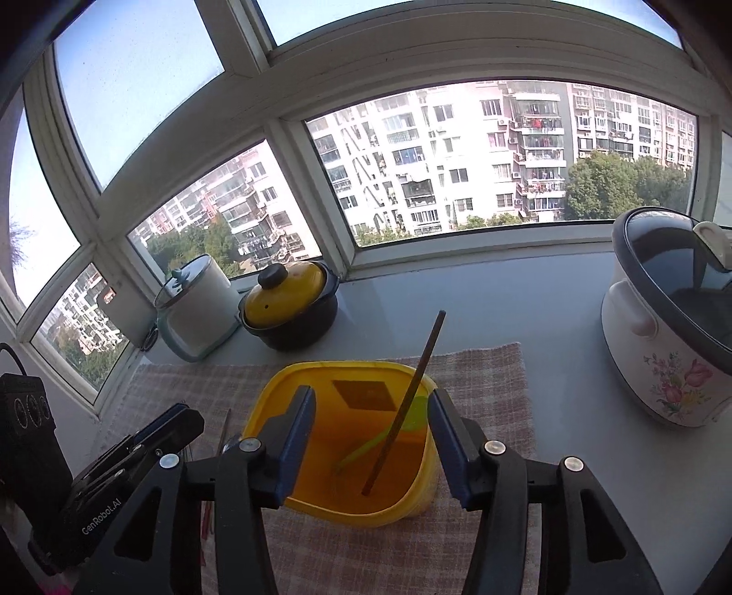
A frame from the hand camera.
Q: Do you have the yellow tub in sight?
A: yes
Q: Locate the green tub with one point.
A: I don't see any green tub in this image.
